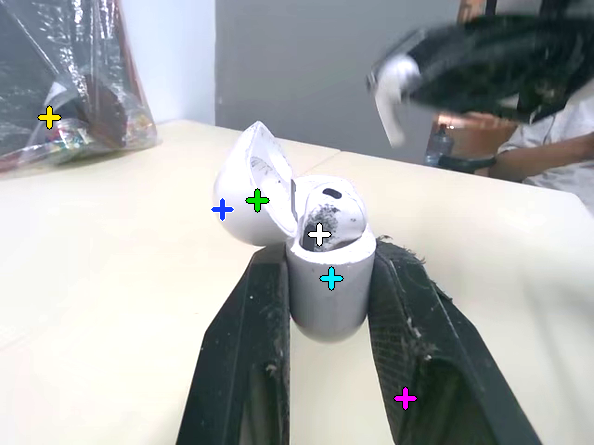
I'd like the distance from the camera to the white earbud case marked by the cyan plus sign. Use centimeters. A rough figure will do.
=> 8
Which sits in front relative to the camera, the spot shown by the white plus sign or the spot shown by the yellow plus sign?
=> spot shown by the white plus sign
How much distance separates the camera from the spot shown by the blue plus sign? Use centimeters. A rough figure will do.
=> 8
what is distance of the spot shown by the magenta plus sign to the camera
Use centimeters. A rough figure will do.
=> 6
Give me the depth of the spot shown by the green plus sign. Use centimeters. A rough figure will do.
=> 8
